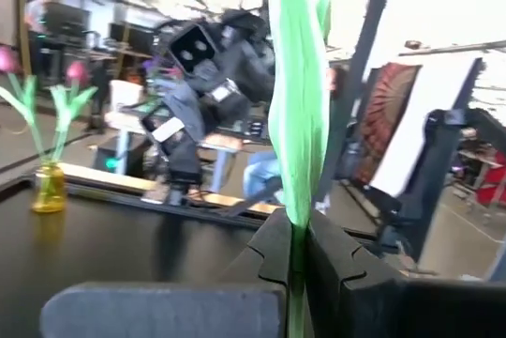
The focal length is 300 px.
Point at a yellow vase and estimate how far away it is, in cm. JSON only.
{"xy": [51, 184], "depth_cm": 64.7}
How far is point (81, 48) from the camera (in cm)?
478.8
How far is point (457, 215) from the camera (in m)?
4.452
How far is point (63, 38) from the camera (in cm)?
471.2
